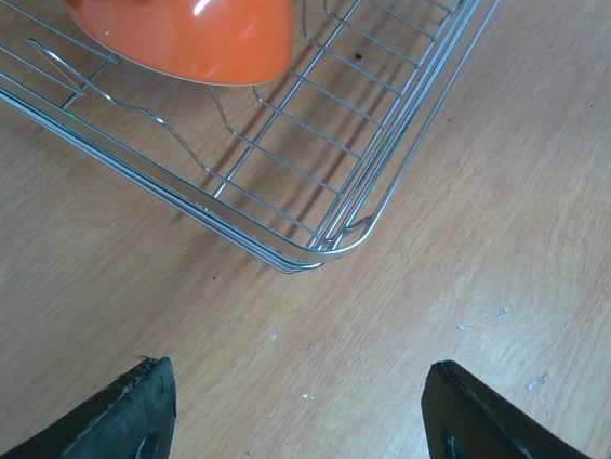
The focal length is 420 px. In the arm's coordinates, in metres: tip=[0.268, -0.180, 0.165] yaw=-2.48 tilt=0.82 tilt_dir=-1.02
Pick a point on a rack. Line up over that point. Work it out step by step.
Rack: pixel (297, 172)
Going straight down, the gripper lands at: (265, 388)
Error right in the picture ≈ 0.016 m
Error up in the picture ≈ 0.138 m
Picture right, in the arm's axes = (cos(yaw), sin(yaw)) = (cos(-2.48), sin(-2.48)) = (-0.789, -0.614)
Picture up, in the arm's axes = (-sin(yaw), cos(yaw)) = (0.614, -0.789)
Move = error right * picture right + error up * picture up = 0.016 * (-0.789, -0.614) + 0.138 * (0.614, -0.789) = (0.072, -0.119) m
Goal = tip + move = (0.268, -0.180) + (0.072, -0.119) = (0.340, -0.299) m
Distance to move = sqrt(0.072^2 + (-0.119)^2) = 0.139 m
Lined up before moving (within 0.02 m)? 0.139 >= 0.02, so no
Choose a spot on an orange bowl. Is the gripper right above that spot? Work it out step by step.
Orange bowl: pixel (209, 30)
Going straight down, the gripper lands at: (265, 388)
Error right in the picture ≈ -0.036 m
Error up in the picture ≈ 0.146 m
Picture right, in the arm's axes = (cos(yaw), sin(yaw)) = (cos(-2.48), sin(-2.48)) = (-0.789, -0.614)
Picture up, in the arm's axes = (-sin(yaw), cos(yaw)) = (0.614, -0.789)
Move = error right * picture right + error up * picture up = -0.036 * (-0.789, -0.614) + 0.146 * (0.614, -0.789) = (0.118, -0.093) m
Goal = tip + move = (0.268, -0.180) + (0.118, -0.093) = (0.386, -0.273) m
Distance to move = sqrt(0.118^2 + (-0.093)^2) = 0.150 m
Lined up (within 0.02 m)? 0.150 >= 0.02, so no
